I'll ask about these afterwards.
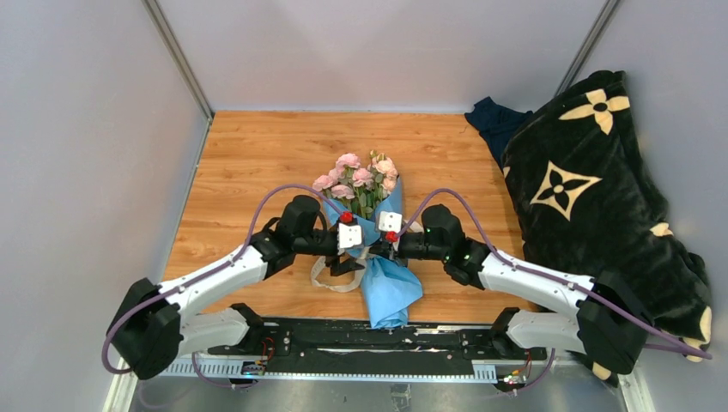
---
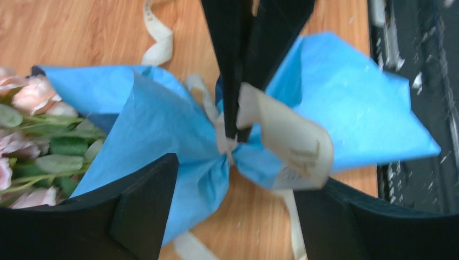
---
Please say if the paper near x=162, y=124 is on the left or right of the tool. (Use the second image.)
left
